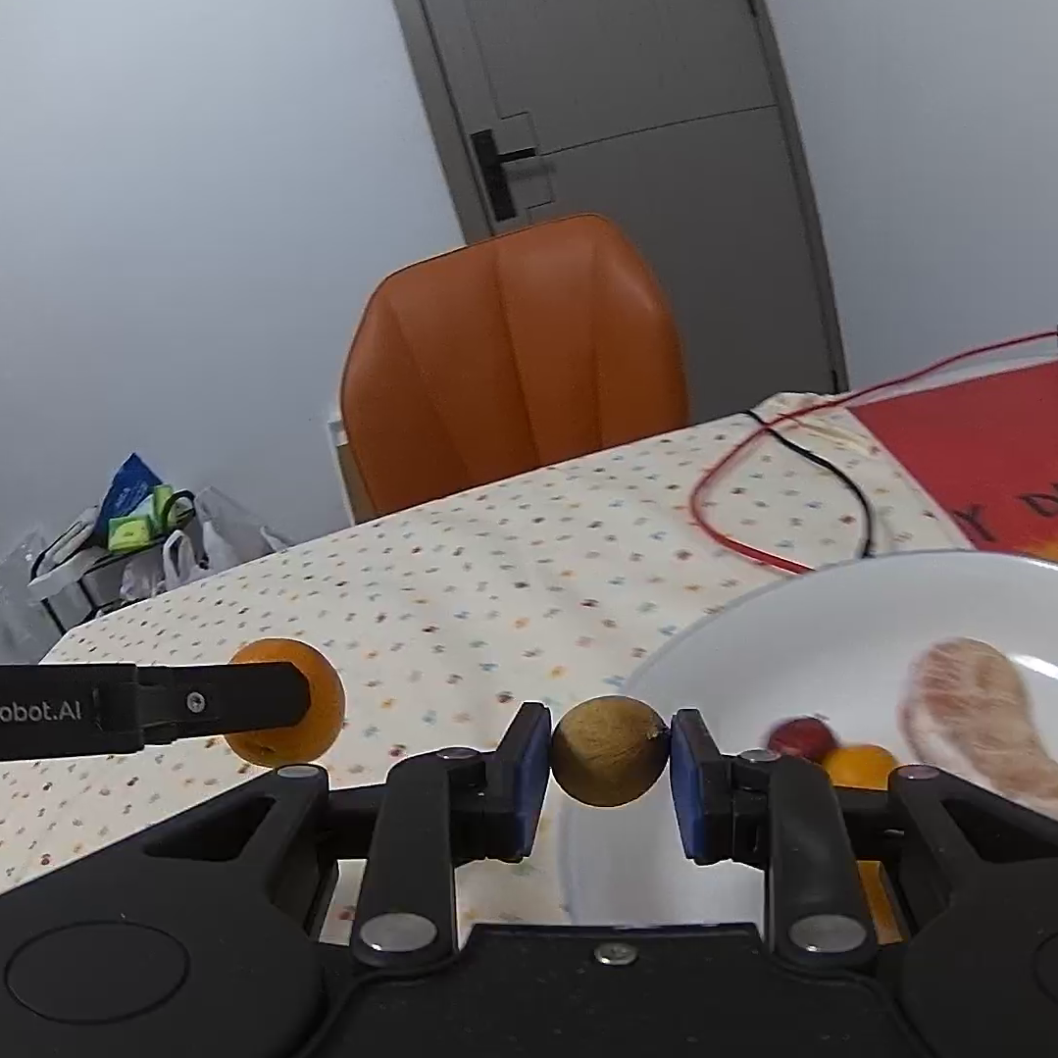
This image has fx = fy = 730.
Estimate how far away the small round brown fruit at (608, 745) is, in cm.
13.7
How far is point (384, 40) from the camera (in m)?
1.45
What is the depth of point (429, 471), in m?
1.01
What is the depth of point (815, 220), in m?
1.74
